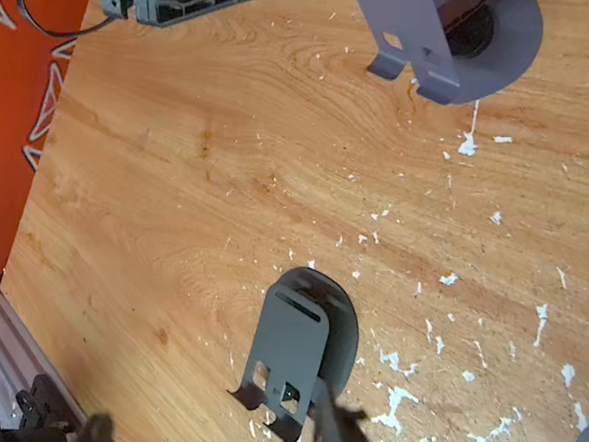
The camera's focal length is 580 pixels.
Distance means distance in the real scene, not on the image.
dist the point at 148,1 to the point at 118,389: 0.399 metres.
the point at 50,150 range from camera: 0.725 metres.
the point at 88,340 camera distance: 0.612 metres.
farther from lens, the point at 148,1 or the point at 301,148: The point at 301,148.
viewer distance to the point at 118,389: 0.568 metres.
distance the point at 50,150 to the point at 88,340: 0.255 metres.
